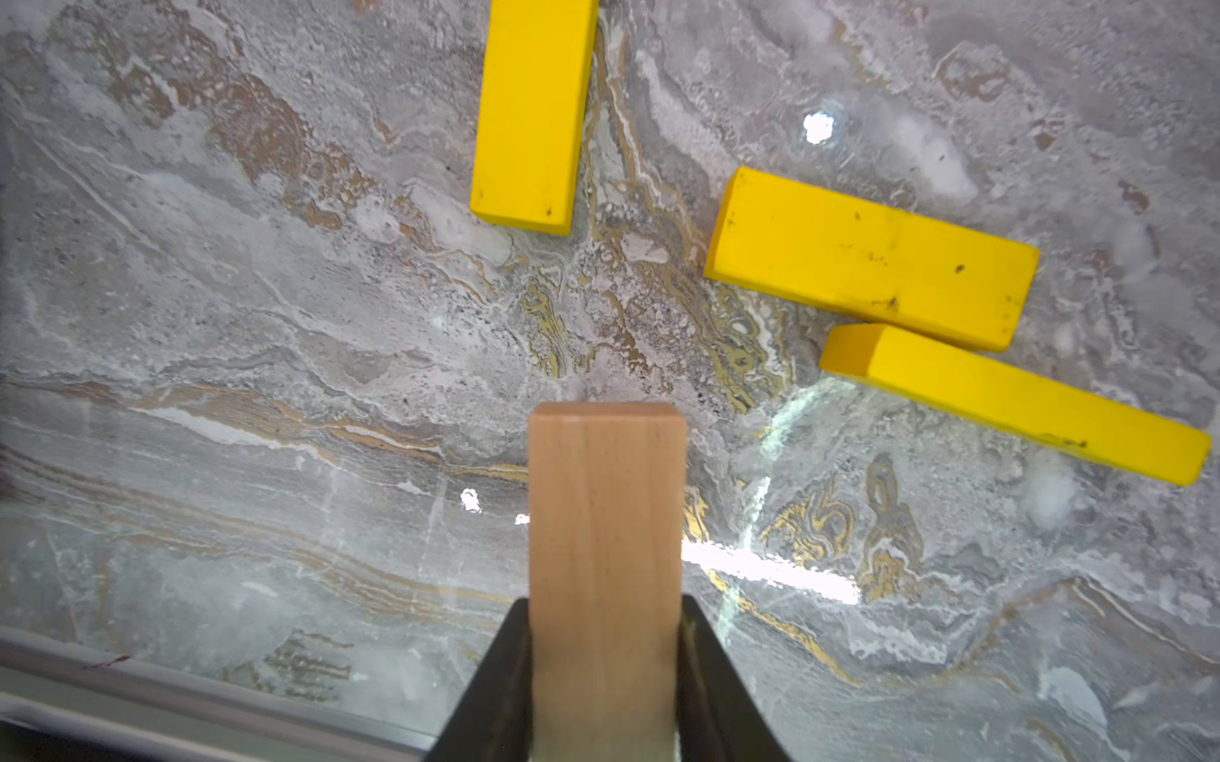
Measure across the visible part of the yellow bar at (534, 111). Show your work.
Real size ≈ 3.1 cm
Edges: (480, 105), (582, 118)
Size in pixels = √((582 − 480)² + (118 − 105)²) = 103 px
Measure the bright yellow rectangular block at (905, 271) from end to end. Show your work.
Real size ≈ 9.2 cm
Edges: (717, 220), (1023, 304)
Size in pixels = √((1023 − 717)² + (304 − 220)²) = 317 px
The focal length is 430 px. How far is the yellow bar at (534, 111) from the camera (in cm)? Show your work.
Distance from the camera = focal length × real size ÷ size in pixels = 430 × 3.1 ÷ 103 = 12.9 cm
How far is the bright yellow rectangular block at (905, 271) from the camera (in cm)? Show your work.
Distance from the camera = focal length × real size ÷ size in pixels = 430 × 9.2 ÷ 317 = 12.5 cm
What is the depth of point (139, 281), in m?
0.15
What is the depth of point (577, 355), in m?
0.15
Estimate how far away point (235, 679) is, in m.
0.17
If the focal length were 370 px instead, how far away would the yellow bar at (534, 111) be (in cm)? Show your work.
Distance from the camera = focal length × real size ÷ size in pixels = 370 × 3.1 ÷ 103 = 11.1 cm
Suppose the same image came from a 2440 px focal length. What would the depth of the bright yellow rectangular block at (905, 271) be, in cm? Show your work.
Distance from the camera = focal length × real size ÷ size in pixels = 2440 × 9.2 ÷ 317 = 70.8 cm
